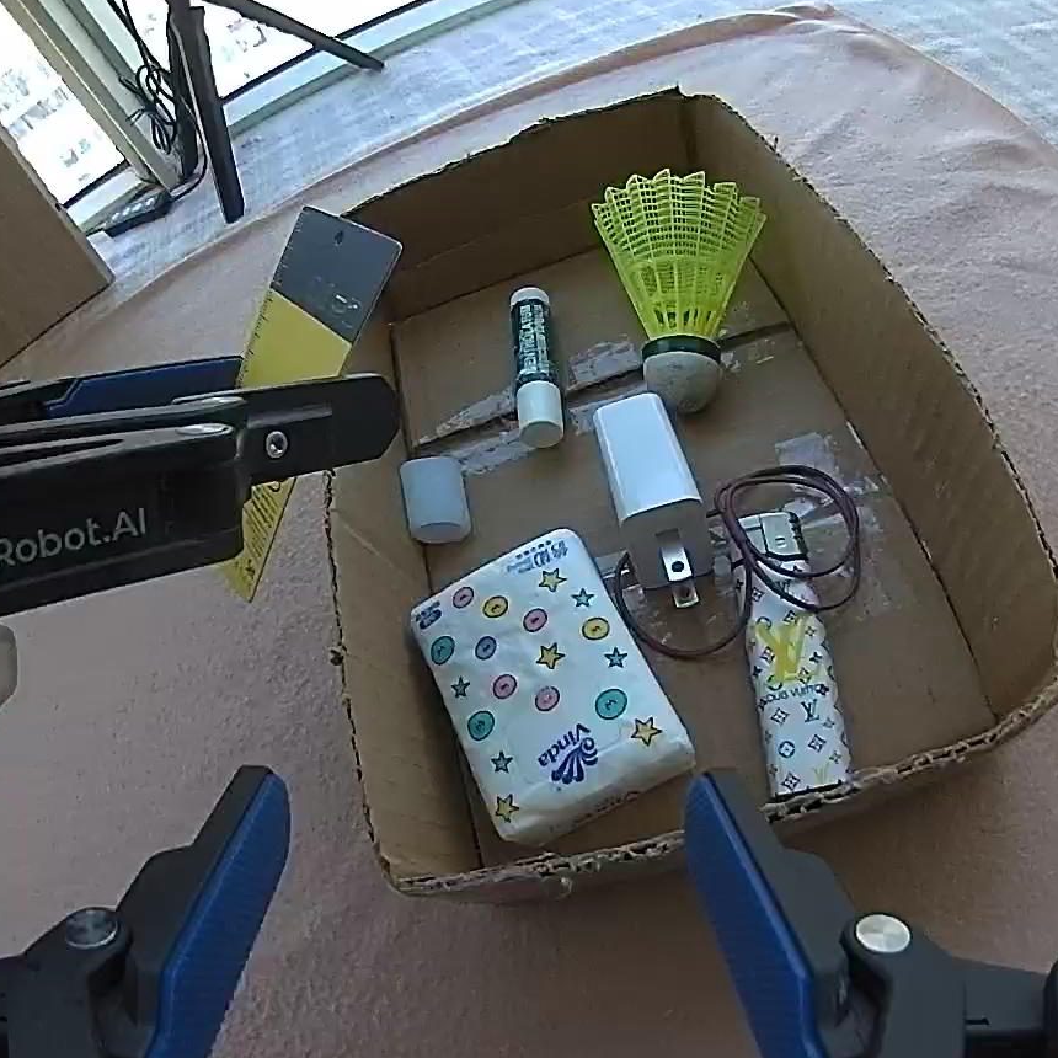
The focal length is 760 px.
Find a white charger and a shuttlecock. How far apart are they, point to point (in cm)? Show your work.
White charger: at (661, 511), depth ≈ 19.9 cm
Shuttlecock: at (674, 233), depth ≈ 23.2 cm
Offset in the image plane ≈ 10.1 cm
Depth offset = 23.2 - 19.9 = 3.3 cm
Total distance = √(offset in the image plane² + depth offset²) = √(10.1² + 3.3²) = 10.6 cm
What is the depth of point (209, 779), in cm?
26.4
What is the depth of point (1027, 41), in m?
0.303
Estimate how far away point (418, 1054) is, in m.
0.196
